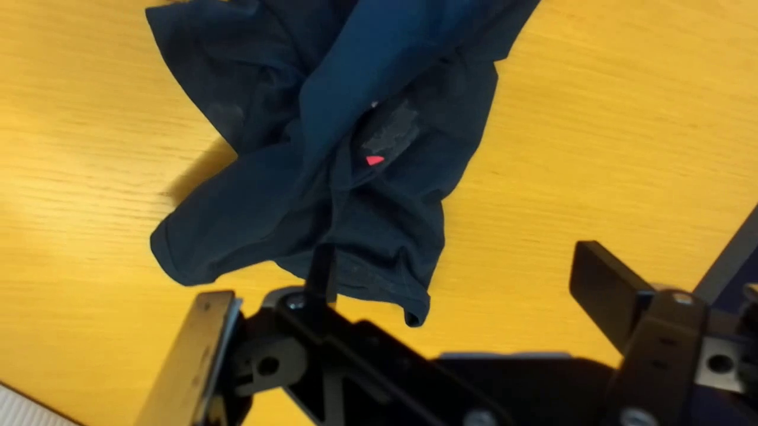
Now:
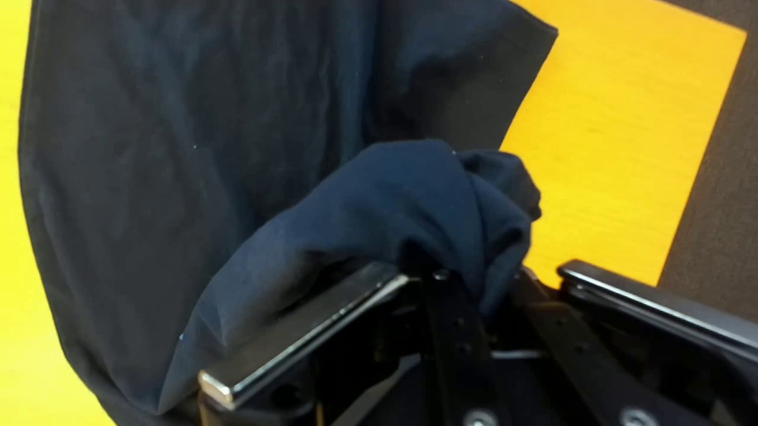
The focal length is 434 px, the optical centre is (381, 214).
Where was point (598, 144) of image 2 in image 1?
out of view
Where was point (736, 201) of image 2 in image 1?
out of view
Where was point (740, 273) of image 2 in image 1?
out of view
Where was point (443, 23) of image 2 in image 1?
out of view
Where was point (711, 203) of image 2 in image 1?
out of view
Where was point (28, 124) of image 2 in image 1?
out of view
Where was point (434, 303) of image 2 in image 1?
on the gripper
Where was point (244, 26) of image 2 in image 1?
out of view
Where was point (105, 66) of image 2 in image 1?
out of view
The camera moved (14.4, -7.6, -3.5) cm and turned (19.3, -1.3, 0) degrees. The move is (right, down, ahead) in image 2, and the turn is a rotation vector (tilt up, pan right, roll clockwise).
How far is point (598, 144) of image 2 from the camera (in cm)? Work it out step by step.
Same point in image 1: out of view, so can't triangulate
Estimated depth ≈ 34.5 cm
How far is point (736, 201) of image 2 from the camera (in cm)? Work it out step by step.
Same point in image 1: out of view, so can't triangulate
Estimated depth ≈ 128.4 cm
